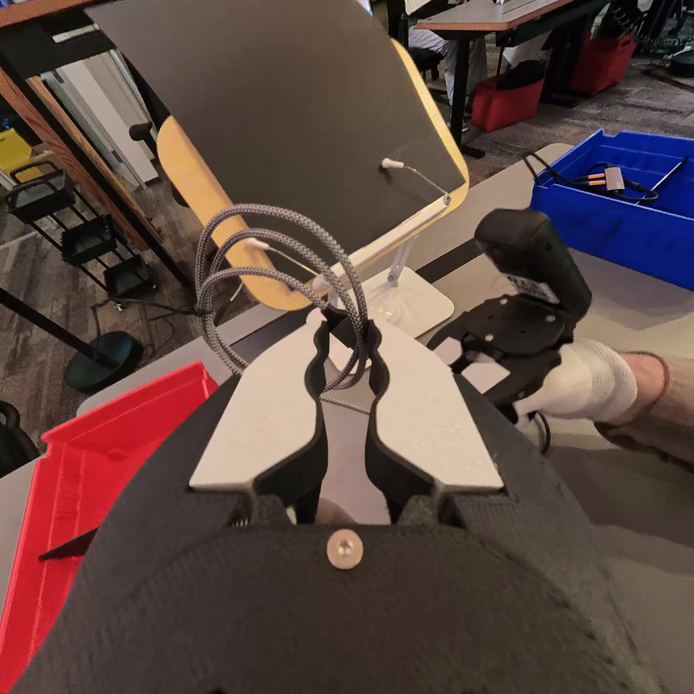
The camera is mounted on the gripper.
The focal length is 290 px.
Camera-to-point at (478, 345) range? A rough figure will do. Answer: It's about 24 cm away.
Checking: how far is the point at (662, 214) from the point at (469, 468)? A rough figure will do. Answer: It's about 55 cm.
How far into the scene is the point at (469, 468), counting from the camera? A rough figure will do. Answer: Close to 7 cm.
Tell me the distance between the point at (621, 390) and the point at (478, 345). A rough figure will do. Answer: Best guess: 11 cm.
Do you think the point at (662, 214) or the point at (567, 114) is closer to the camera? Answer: The point at (662, 214), I think.
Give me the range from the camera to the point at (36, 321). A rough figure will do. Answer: Close to 130 cm.
